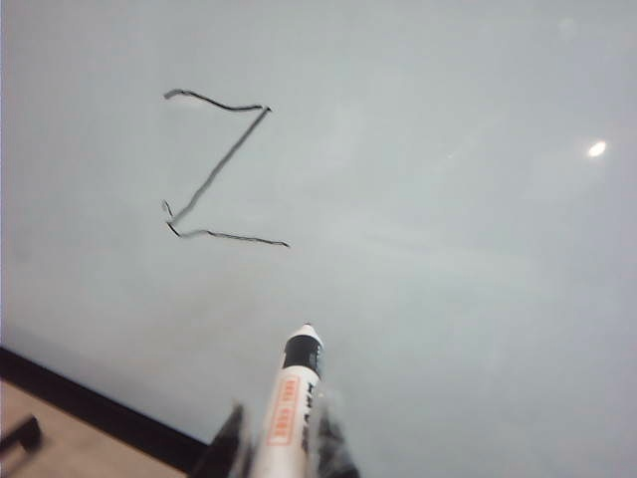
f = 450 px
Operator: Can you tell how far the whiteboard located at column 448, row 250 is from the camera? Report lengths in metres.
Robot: 0.294
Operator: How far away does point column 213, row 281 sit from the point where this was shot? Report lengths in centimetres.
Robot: 39.8
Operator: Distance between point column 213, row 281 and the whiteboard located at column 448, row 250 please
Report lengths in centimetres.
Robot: 20.8
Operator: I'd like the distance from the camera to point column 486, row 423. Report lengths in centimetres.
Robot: 32.5
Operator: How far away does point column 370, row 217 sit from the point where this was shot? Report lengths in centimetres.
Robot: 31.1
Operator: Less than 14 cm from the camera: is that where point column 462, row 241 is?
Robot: Nope.
